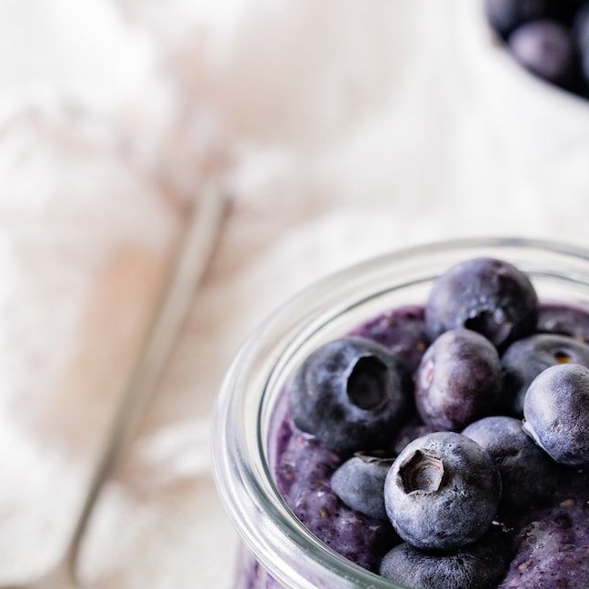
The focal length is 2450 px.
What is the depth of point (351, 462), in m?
0.297
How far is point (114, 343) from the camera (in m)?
0.414
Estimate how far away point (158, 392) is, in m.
0.410
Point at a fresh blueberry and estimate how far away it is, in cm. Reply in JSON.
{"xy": [450, 567], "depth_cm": 28.7}
